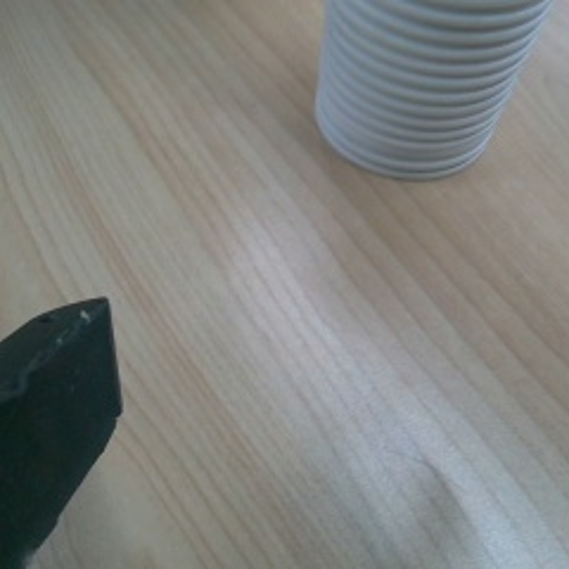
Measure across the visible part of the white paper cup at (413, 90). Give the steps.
Physical size ≈ 6.8 cm
Edge pixels: (318, 90), (510, 90)
Size in the image = 510 - 318 = 192 px
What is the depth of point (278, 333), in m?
0.161
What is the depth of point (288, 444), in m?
0.143
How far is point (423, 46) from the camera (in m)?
0.150
